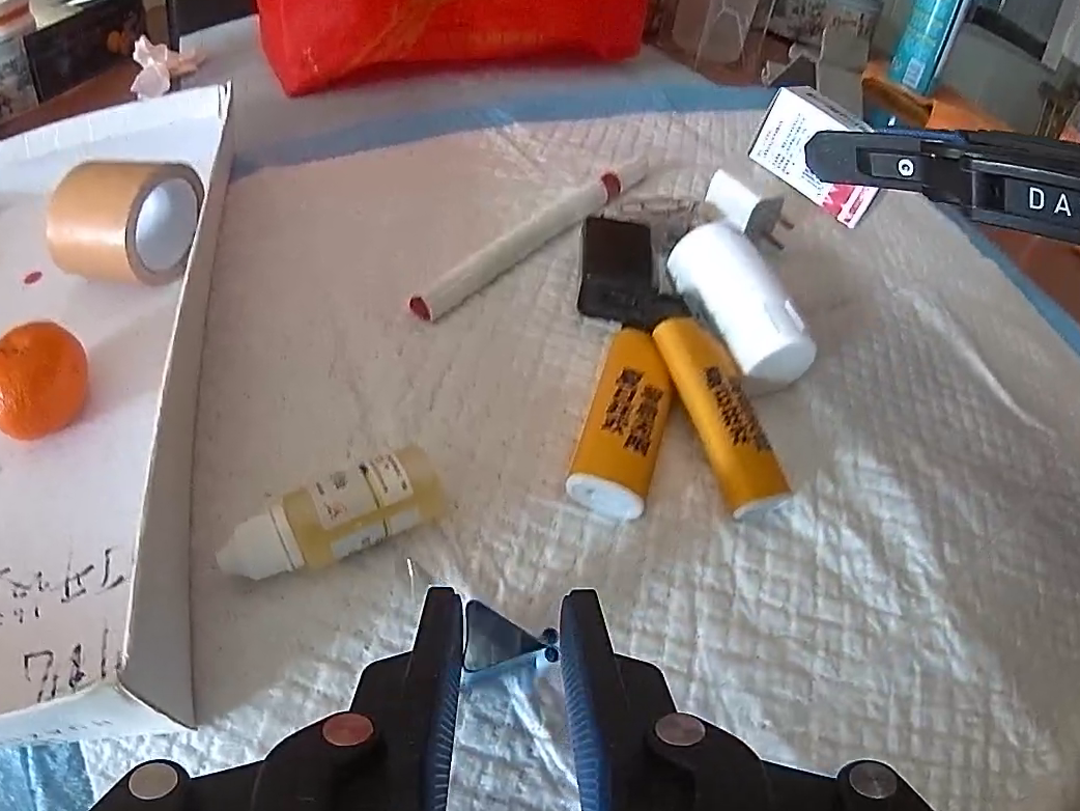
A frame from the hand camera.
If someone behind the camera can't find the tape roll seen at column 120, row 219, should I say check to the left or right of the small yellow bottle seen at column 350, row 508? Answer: Left
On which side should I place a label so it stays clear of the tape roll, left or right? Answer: Right
